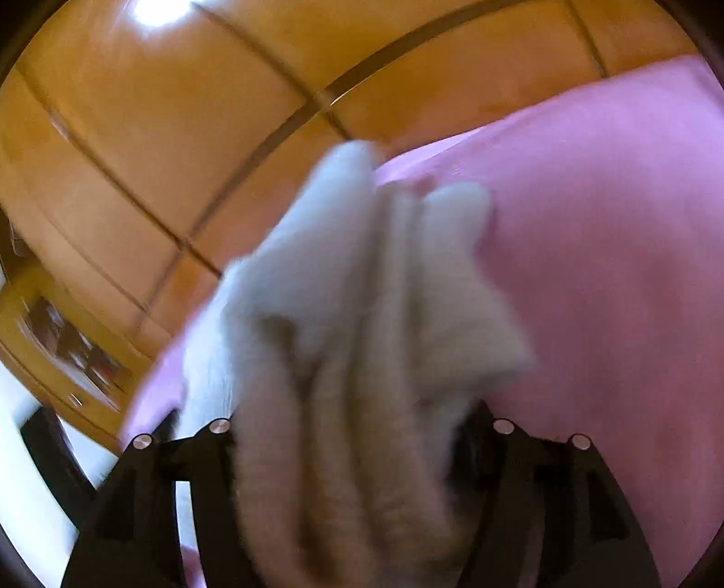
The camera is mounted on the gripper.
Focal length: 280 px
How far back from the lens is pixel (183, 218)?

Estimated at 44.5 cm.

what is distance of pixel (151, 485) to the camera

It's 4.6 cm away.

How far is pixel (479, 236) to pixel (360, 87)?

That's roughly 27.2 cm.

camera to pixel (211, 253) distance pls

50.9 cm from the camera.

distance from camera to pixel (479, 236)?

Depth: 14.5 cm.

